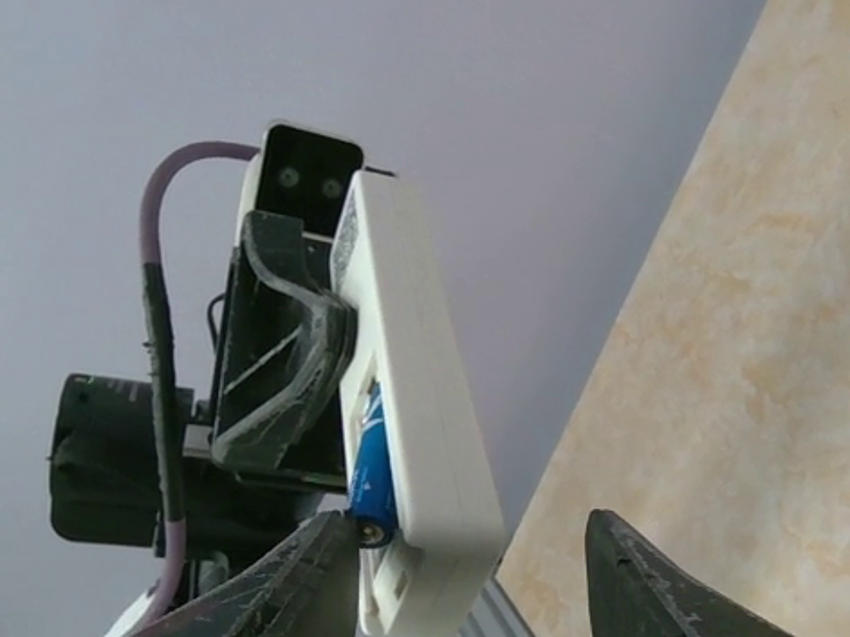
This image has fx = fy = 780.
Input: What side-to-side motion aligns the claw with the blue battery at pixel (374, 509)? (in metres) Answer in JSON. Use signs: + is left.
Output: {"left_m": 0.018}
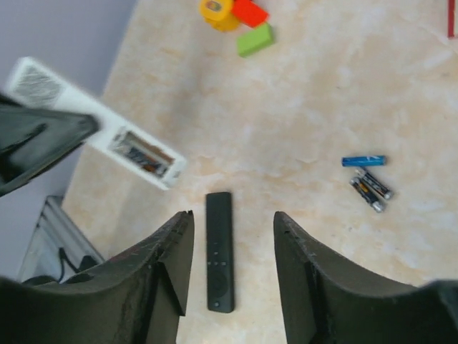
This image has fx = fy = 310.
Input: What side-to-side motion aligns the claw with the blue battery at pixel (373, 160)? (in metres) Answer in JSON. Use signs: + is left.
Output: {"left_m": -0.138}
